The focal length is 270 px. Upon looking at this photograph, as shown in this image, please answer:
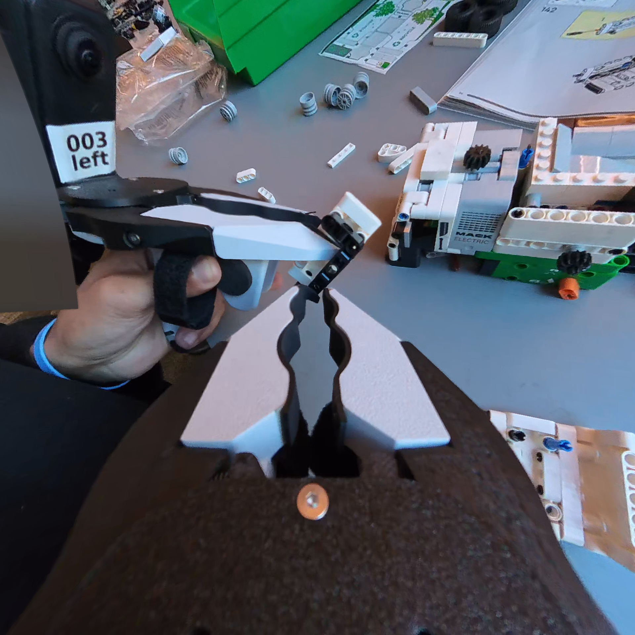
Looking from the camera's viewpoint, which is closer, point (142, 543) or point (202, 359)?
point (142, 543)

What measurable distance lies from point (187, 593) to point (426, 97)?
36.0 centimetres

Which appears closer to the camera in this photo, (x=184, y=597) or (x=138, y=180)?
(x=184, y=597)

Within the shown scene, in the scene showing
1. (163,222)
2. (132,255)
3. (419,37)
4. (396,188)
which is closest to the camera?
(163,222)

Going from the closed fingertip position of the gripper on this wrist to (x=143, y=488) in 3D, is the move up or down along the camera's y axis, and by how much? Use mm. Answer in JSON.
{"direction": "down", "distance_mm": 50}

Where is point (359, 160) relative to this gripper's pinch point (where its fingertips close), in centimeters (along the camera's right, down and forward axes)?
(4.2, -14.2, 11.5)

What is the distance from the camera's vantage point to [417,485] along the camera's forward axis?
5.2 cm

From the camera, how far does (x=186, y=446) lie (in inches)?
2.48

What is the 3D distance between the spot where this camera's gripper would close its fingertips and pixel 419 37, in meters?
0.361

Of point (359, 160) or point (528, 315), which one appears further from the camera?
point (359, 160)

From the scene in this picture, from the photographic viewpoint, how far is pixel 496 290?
18.7 centimetres

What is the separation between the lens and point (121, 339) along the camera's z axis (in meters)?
0.171

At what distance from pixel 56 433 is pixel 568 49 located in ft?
1.604

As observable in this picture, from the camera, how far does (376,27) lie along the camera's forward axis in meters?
0.336

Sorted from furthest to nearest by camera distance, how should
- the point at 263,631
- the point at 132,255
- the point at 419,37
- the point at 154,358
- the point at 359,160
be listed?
the point at 419,37
the point at 359,160
the point at 154,358
the point at 132,255
the point at 263,631

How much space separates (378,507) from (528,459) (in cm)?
15.1

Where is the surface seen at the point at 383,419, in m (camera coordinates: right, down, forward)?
(0.017, 0.026, 0.069)

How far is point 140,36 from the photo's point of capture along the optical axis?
59.9cm

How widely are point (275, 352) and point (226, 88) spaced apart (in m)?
0.442

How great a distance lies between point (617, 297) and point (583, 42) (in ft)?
0.794

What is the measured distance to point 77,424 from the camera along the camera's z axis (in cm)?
16.5

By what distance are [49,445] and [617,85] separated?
44.9 centimetres

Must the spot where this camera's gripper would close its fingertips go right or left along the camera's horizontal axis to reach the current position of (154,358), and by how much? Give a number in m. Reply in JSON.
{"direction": "left", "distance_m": 0.125}

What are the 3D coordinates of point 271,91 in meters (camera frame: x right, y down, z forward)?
(-0.062, -0.300, 0.354)

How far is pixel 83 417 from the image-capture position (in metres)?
0.170

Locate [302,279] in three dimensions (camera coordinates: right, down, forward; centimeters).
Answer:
(-0.8, -2.1, 15.2)

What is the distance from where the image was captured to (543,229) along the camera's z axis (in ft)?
0.445
